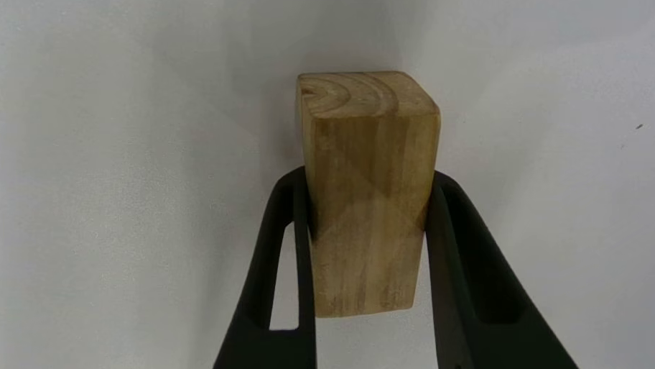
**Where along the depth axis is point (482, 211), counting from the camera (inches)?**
Roughly 6.2 inches.

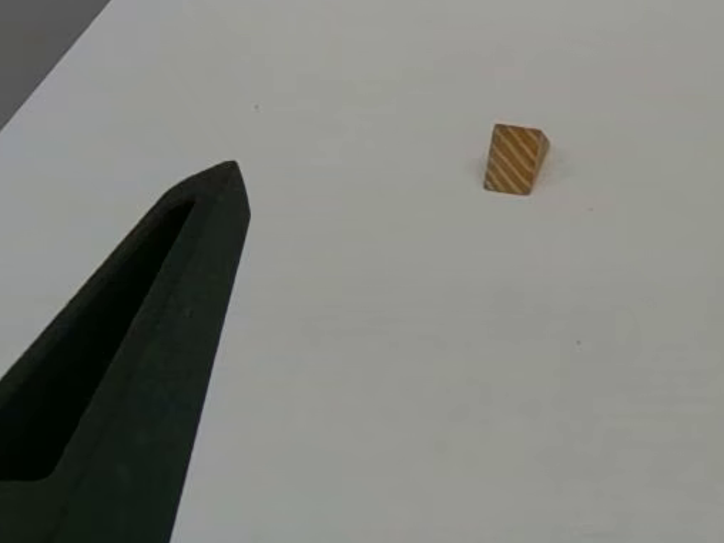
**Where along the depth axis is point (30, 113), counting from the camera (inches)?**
Roughly 22.3 inches.

